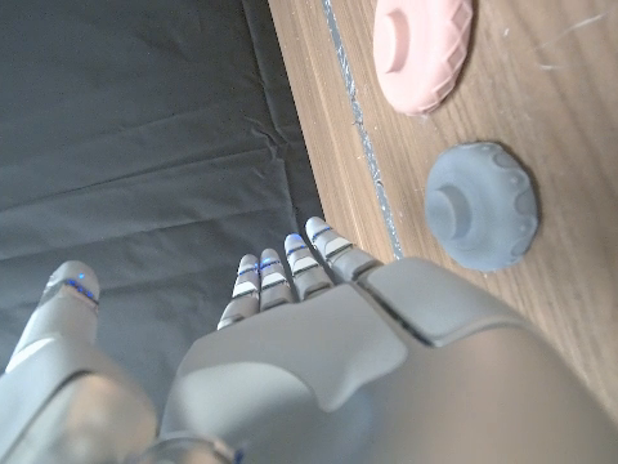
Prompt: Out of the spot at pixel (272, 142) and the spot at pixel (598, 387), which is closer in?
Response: The spot at pixel (598, 387)

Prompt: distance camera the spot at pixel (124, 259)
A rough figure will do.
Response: Roughly 47 cm

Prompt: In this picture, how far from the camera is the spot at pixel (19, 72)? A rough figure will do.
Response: Roughly 48 cm

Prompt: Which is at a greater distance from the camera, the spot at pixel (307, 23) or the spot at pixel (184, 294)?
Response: The spot at pixel (184, 294)

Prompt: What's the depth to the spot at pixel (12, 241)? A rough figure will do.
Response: Roughly 44 cm

